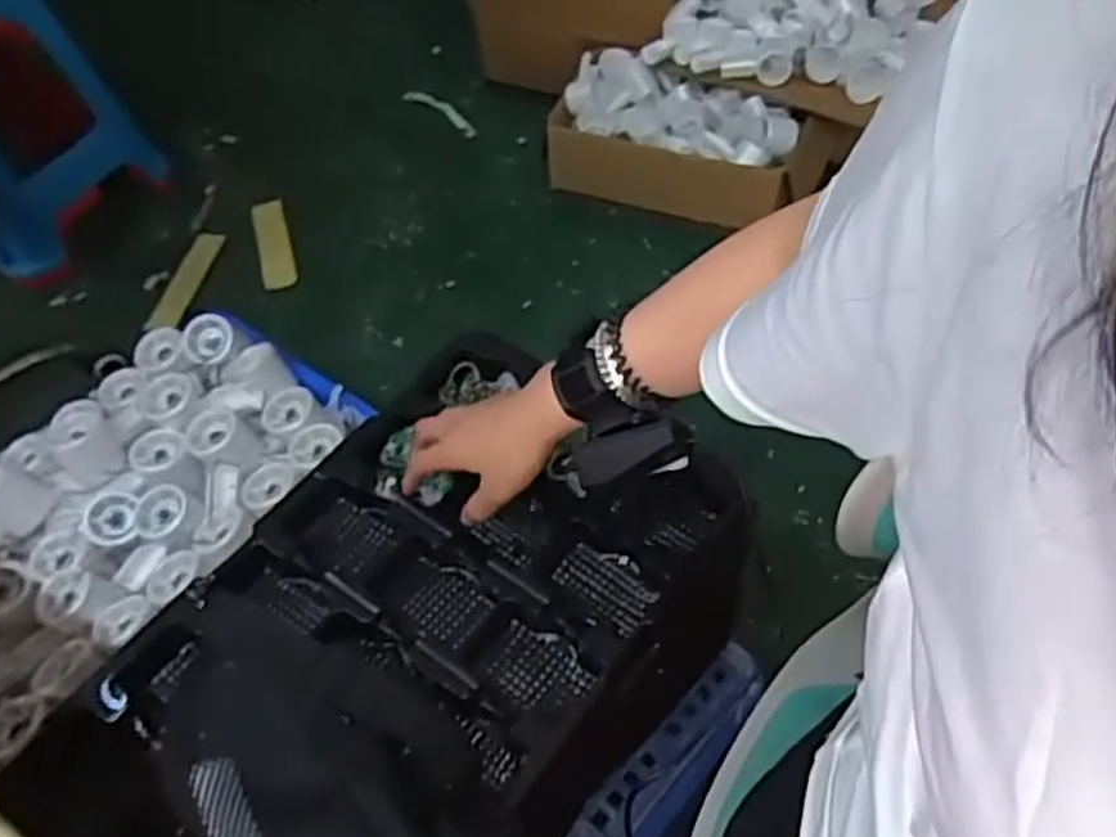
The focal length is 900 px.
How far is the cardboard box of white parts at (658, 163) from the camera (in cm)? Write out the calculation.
Opposite edges: (549, 115), (792, 173)
Physical span ≈ 41.9 cm
Span in the image = √((792 − 549)² + (173 − 115)²) = 250 px
Depth = focal length × physical span / span in the image = 900 × 41.9 / 250 = 150.8 cm
